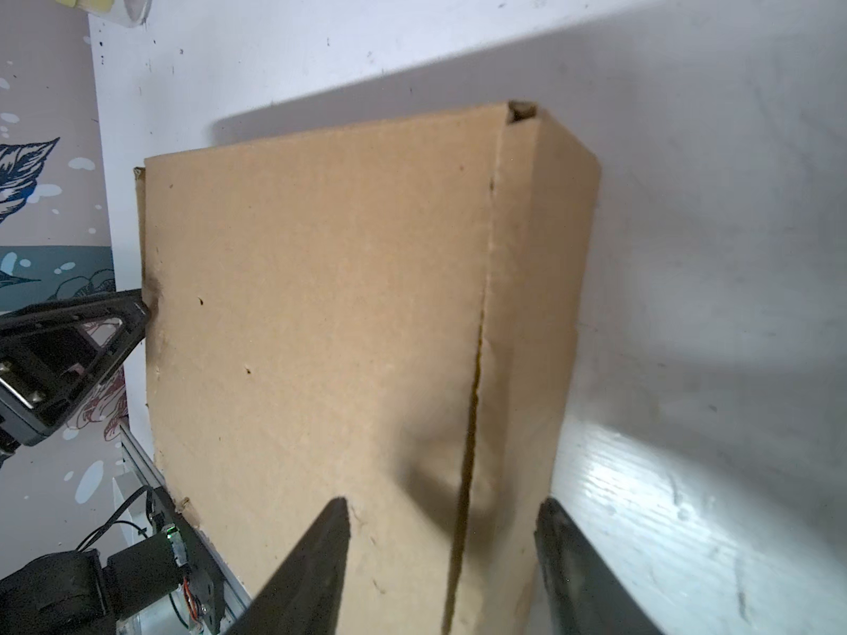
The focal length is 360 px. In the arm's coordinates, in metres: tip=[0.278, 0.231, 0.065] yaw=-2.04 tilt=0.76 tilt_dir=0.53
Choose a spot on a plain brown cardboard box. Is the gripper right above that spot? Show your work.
Plain brown cardboard box: pixel (366, 261)
Going straight down, the gripper lands at: (443, 513)
Error right in the picture ≈ -0.025 m
Error up in the picture ≈ 0.063 m
Picture right, in the arm's axes = (cos(yaw), sin(yaw)) = (cos(-2.04), sin(-2.04)) = (-0.452, -0.892)
Picture up, in the arm's axes = (-sin(yaw), cos(yaw)) = (0.892, -0.452)
Move = error right × picture right + error up × picture up = -0.025 × (-0.452, -0.892) + 0.063 × (0.892, -0.452) = (0.067, -0.006) m
Goal = tip + move = (0.278, 0.231) + (0.067, -0.006) = (0.345, 0.225) m
Length of the move = √(0.067² + (-0.006)²) = 0.067 m
Lined up (within 0.02 m)? 0.067 ≥ 0.02, so no
